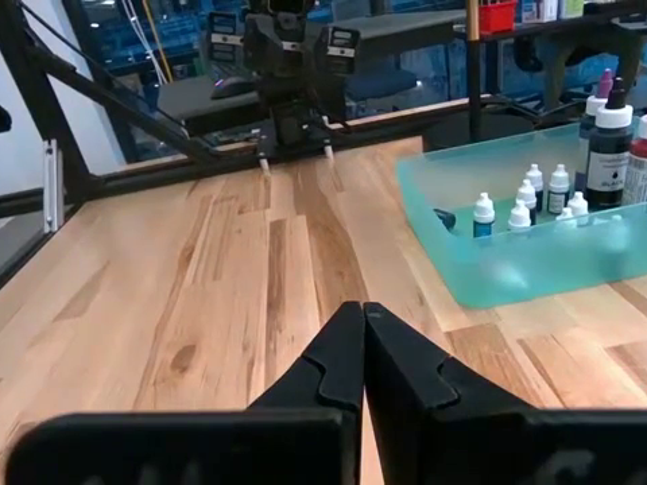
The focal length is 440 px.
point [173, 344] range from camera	36cm
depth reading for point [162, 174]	73cm
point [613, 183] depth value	40cm
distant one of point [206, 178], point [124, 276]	point [206, 178]
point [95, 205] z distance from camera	71cm
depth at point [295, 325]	35cm
